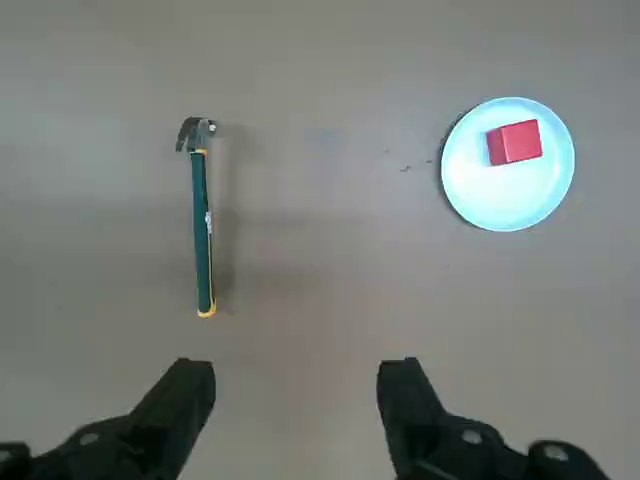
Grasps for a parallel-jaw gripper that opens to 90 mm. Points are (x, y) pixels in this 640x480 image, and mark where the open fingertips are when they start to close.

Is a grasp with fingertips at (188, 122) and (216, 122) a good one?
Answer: No

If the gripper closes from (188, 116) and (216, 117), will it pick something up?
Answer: No

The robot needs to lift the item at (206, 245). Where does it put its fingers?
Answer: [[188, 222], [223, 184]]

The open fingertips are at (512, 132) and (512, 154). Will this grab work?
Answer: No

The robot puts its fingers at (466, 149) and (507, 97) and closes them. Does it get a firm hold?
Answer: No

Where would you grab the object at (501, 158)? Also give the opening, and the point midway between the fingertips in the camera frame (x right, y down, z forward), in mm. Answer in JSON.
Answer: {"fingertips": [[512, 115], [513, 170]], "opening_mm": 75, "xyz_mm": [260, -138, 528]}

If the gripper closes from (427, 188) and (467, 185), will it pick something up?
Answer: Yes

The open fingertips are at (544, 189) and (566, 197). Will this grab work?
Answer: Yes

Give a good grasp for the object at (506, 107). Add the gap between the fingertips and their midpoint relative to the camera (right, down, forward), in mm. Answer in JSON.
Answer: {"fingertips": [[542, 160], [584, 155]], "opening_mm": 59, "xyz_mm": [340, -122, 544]}

